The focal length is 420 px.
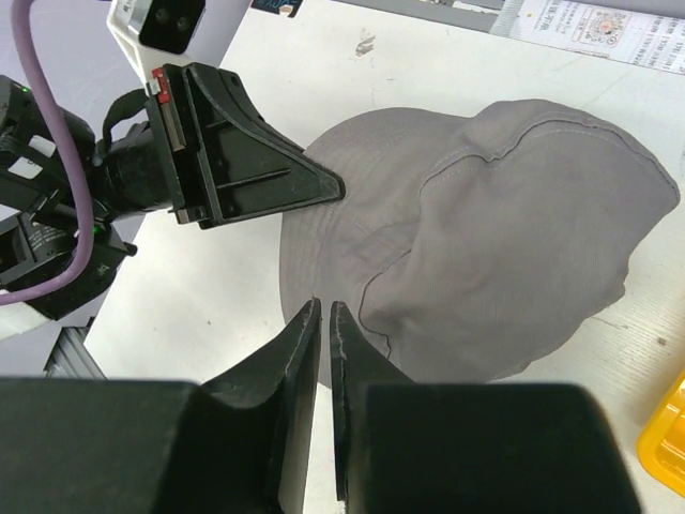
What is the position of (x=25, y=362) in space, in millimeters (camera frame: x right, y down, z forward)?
(-585, 183, 763)

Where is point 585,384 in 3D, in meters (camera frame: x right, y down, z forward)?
(0.216, 0.108, 0.368)

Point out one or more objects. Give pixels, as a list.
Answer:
- grey hat (482, 246)

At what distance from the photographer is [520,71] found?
1.459ft

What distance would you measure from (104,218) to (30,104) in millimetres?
96

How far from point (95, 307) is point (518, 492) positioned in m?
0.92

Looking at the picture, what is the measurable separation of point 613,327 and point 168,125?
388mm

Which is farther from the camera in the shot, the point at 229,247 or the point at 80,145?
the point at 229,247

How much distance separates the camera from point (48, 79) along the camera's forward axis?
0.58 metres

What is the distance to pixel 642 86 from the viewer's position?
38.6cm

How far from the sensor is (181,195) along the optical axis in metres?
0.26

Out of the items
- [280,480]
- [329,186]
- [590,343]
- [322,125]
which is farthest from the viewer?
[322,125]

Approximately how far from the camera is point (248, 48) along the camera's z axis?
67.3 cm

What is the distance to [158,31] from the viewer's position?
25.8cm

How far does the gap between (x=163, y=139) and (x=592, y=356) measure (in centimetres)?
38.5

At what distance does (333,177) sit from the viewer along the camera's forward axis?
0.819 feet

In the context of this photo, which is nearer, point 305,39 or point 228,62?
point 305,39

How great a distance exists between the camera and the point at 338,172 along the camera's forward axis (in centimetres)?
25.6
